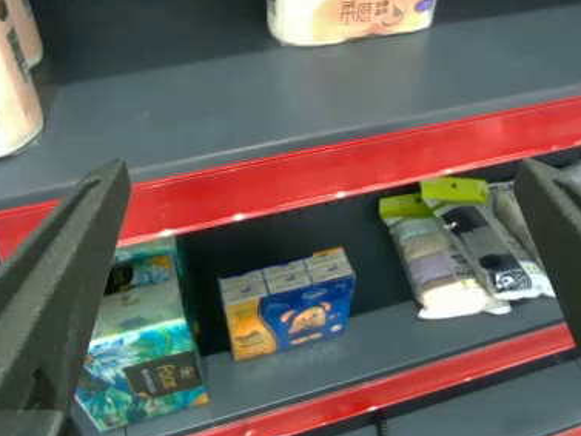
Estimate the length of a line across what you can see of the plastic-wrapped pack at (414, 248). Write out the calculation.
Physical span ≈ 22.3 cm
Edges: (379, 205), (467, 315)
Apparent span = √((467 - 379)² + (315 - 205)²) = 141 px
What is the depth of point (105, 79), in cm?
42.4
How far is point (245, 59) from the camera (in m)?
0.443
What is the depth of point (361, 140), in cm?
35.6
